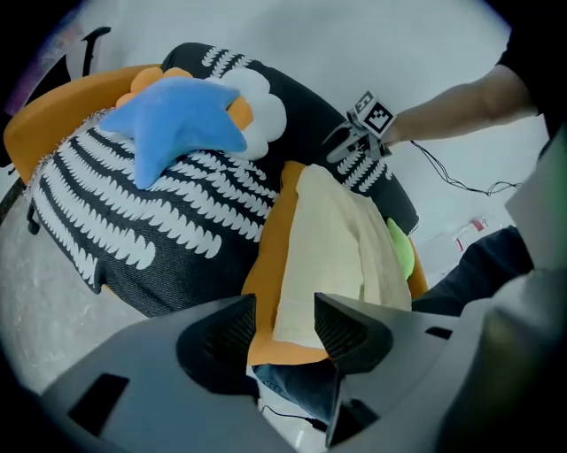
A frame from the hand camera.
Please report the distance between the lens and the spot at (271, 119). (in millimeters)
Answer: The depth is 354 mm.
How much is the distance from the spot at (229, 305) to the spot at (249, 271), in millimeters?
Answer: 160 mm
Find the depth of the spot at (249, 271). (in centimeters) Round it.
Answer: 22 cm or so.
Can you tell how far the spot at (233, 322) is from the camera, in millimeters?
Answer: The depth is 64 mm.
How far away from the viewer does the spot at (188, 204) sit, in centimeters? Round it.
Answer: Depth: 19 cm.
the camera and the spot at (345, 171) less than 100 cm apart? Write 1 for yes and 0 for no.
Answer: 1
